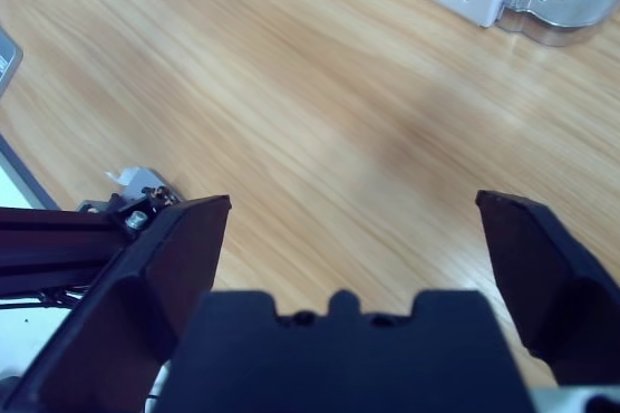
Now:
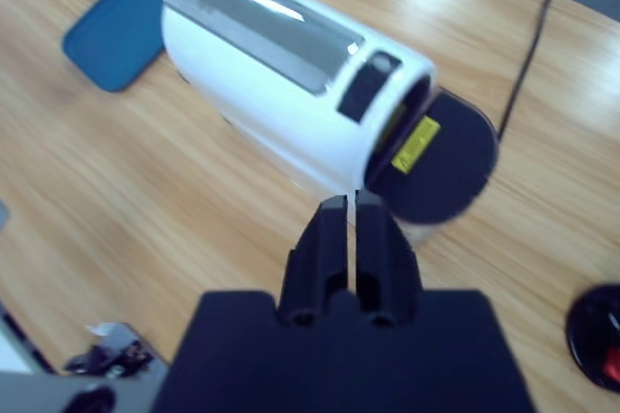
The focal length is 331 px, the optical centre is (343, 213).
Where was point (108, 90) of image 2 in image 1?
out of view
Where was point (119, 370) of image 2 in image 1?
[142, 216]
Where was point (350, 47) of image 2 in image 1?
out of view
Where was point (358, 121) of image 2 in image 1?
out of view
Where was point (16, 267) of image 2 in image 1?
[30, 112]
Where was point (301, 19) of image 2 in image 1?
out of view
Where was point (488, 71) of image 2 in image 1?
out of view
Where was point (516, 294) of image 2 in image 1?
out of view
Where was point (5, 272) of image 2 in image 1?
[19, 119]
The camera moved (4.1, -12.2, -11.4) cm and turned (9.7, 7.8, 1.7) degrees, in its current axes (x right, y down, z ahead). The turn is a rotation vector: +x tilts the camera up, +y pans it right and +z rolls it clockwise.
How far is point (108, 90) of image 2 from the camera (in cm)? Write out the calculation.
Match in image 1: out of view, so can't triangulate
Depth: about 49.5 cm
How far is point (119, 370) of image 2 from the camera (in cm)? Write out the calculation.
Match in image 1: (142, 216)
Lens distortion: small
Without the rotation = (142, 216) rotated by (-9.7, -7.8, -1.7) degrees = (71, 283)
Disparity in y = 283 - 370 = -87 px
Pixels from centre = 283 - 213 = 70 px
Depth = (focal length * move down - pixels from centre * move ahead) / disparity = (331 * (-12.2) - 70 * (-11.4)) / (-87) = (-4038.2 - (-798)) / (-87) = -3240.2 / (-87) = 37.2 cm
